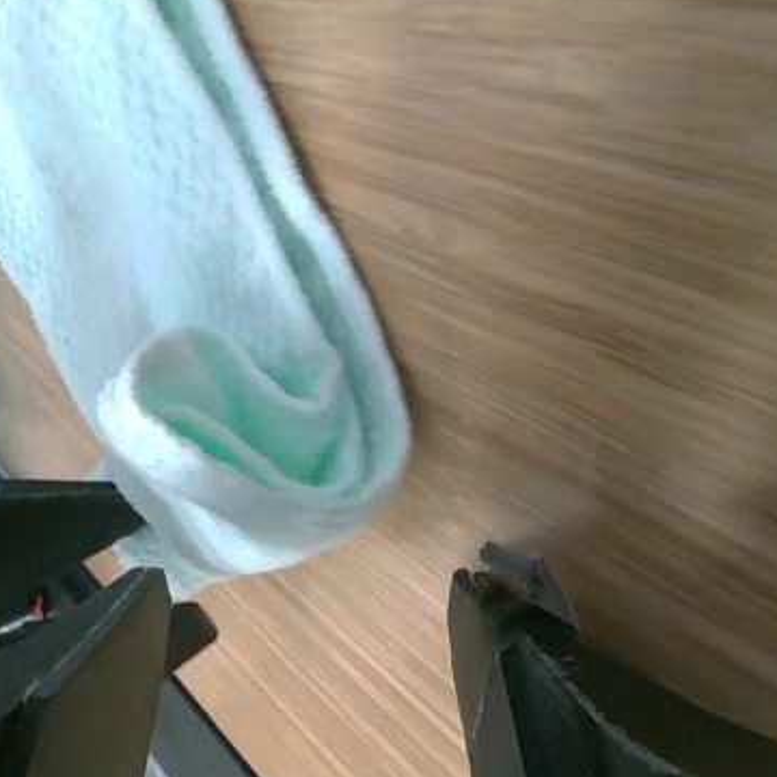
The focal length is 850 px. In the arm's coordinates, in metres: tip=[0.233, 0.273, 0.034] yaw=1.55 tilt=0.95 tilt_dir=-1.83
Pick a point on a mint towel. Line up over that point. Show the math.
Mint towel: pixel (91, 100)
Spot straight below the gripper: (411, 535)
Gap right in the picture ≈ -0.079 m
Gap up in the picture ≈ 0.063 m
Picture right, in the arm's axes = (cos(yaw), sin(yaw)) = (cos(1.55), sin(1.55)) = (0.021, 1.000)
Picture up, in the arm's axes = (-sin(yaw), cos(yaw)) = (-1.000, 0.021)
Move = gap right × picture right + gap up × picture up = -0.079 × (0.021, 1.000) + 0.063 × (-1.000, 0.021) = (-0.065, -0.078) m
Target = tip + move = (0.233, 0.273) + (-0.065, -0.078) = (0.168, 0.195) m
Length of the move = √((-0.065)² + (-0.078)²) = 0.102 m
Already lined up (within 0.02 m)? 0.102 ≥ 0.02, so no
